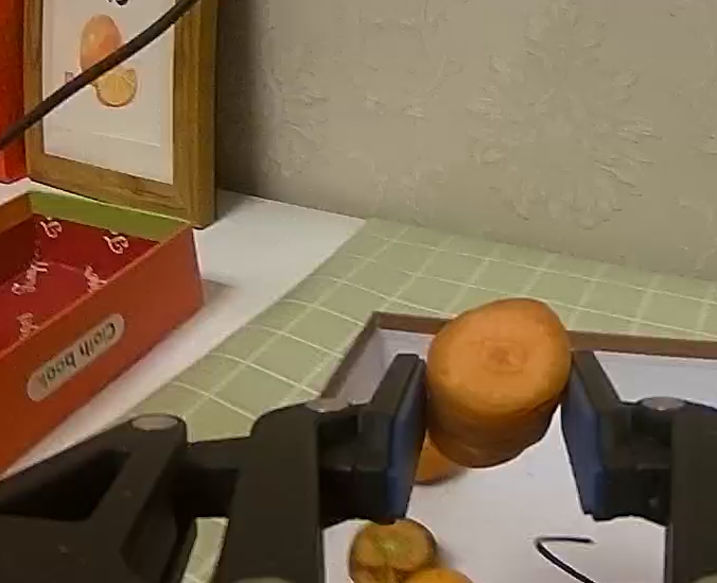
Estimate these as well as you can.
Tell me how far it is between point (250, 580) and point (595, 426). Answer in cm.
6.2
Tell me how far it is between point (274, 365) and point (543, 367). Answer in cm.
32.5
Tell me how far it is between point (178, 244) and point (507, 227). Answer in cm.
25.4
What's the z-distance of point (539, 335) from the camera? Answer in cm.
15.0
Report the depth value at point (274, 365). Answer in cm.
45.8
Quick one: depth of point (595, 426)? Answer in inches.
4.4
